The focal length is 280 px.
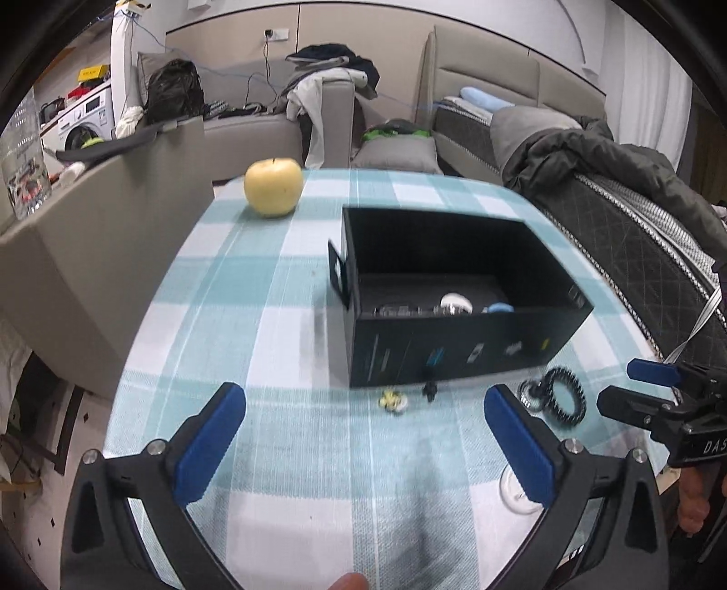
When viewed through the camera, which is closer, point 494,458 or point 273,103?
point 494,458

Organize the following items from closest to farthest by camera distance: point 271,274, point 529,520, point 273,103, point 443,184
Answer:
point 529,520 < point 271,274 < point 443,184 < point 273,103

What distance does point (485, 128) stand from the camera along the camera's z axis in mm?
959

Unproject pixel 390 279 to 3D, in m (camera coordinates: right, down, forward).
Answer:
(0.025, -0.027, 0.256)

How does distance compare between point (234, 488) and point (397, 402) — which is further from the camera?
point (397, 402)

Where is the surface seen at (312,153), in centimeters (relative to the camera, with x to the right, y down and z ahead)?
(-22.9, -71.0, 112.1)

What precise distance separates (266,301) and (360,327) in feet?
0.41

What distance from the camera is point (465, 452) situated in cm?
15.2

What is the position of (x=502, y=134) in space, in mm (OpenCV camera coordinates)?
(489, -613, 748)

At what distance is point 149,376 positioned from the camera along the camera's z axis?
16.4cm

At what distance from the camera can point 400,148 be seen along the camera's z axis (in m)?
1.30

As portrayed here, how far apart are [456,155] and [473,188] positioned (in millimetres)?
996

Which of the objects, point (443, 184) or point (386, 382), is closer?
point (386, 382)

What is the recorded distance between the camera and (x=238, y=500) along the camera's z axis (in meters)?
0.12

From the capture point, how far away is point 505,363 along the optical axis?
7.22 inches

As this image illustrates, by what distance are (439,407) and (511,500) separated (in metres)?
0.08

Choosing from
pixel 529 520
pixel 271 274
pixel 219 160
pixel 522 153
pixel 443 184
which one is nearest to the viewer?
pixel 529 520

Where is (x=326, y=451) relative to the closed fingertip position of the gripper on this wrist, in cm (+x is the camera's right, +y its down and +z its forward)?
(-2.2, 4.9, 1.8)

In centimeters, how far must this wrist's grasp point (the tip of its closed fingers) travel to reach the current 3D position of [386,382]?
5.1

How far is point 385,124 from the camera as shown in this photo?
1417 millimetres

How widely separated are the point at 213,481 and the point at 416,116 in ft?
6.89

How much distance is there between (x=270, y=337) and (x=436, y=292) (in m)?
0.15

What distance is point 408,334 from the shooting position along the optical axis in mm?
141

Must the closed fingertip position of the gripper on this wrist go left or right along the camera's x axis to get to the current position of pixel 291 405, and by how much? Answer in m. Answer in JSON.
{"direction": "left", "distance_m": 0.046}

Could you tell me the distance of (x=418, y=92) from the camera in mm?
1464

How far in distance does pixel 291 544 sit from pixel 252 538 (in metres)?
0.02

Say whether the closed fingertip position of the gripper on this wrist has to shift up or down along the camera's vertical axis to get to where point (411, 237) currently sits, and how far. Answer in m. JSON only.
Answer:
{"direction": "up", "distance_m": 0.096}
